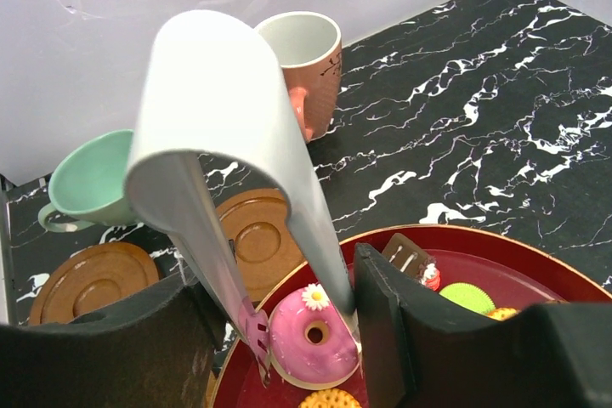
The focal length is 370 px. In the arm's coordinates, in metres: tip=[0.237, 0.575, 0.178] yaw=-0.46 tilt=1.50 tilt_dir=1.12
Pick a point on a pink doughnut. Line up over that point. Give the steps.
Pink doughnut: at (314, 352)
Where the gripper would land: (292, 251)
Offset right in the image: about -0.004 m
Offset up in the image: about -0.008 m
Image right, in the arm's axes = (cos(yaw), sin(yaw)) = (cos(-0.46), sin(-0.46)) = (0.896, -0.444)
Image up, in the arm's axes = (-sin(yaw), cos(yaw)) = (0.444, 0.896)
Move = offset right * image right + offset up * image up = -0.004 * (0.896, -0.444) + (-0.008) * (0.444, 0.896) = (-0.007, -0.005) m
Goal = tip + move = (0.237, 0.575) + (-0.007, -0.005) = (0.230, 0.570) m
Distance to move = sqrt((-0.007)^2 + (-0.005)^2) = 0.009 m
Lined up already (within 0.02 m)? 0.009 < 0.02, so yes
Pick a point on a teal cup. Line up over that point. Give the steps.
Teal cup: at (89, 174)
Where the gripper would land: (292, 251)
Offset right in the image: about -0.209 m
Offset up in the image: about 0.154 m
Image right, in the arm's axes = (cos(yaw), sin(yaw)) = (cos(-0.46), sin(-0.46)) = (0.896, -0.444)
Image up, in the arm's axes = (-sin(yaw), cos(yaw)) = (0.444, 0.896)
Move = offset right * image right + offset up * image up = -0.209 * (0.896, -0.444) + 0.154 * (0.444, 0.896) = (-0.119, 0.231) m
Goal = tip + move = (0.237, 0.575) + (-0.119, 0.231) = (0.118, 0.806) m
Distance to move = sqrt((-0.119)^2 + 0.231^2) = 0.260 m
Lined up already (within 0.02 m)? 0.260 >= 0.02, so no
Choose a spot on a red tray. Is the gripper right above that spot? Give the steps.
Red tray: at (482, 258)
Where the gripper would land: (292, 251)
Offset right in the image: about 0.129 m
Offset up in the image: about 0.063 m
Image right, in the arm's axes = (cos(yaw), sin(yaw)) = (cos(-0.46), sin(-0.46)) = (0.896, -0.444)
Image up, in the arm's axes = (-sin(yaw), cos(yaw)) = (0.444, 0.896)
Move = offset right * image right + offset up * image up = 0.129 * (0.896, -0.444) + 0.063 * (0.444, 0.896) = (0.144, -0.001) m
Goal = tip + move = (0.237, 0.575) + (0.144, -0.001) = (0.381, 0.574) m
Distance to move = sqrt(0.144^2 + (-0.001)^2) = 0.144 m
Lined up (within 0.02 m)? 0.144 >= 0.02, so no
